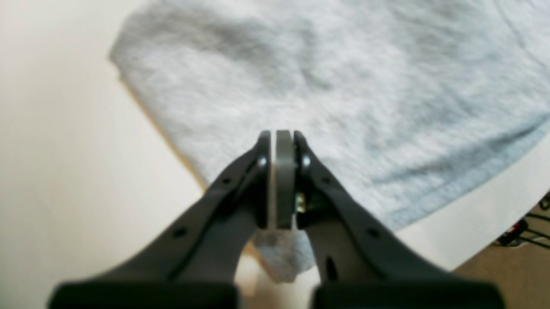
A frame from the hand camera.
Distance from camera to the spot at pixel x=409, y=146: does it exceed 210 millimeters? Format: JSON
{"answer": false}
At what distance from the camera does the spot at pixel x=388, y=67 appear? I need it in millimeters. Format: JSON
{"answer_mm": 150}
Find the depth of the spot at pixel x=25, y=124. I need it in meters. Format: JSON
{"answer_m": 0.224}
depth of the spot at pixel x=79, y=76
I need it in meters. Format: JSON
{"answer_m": 0.204}
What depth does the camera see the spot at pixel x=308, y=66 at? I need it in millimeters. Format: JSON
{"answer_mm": 159}
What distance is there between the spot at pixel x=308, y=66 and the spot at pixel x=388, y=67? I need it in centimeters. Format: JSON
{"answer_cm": 5.2}
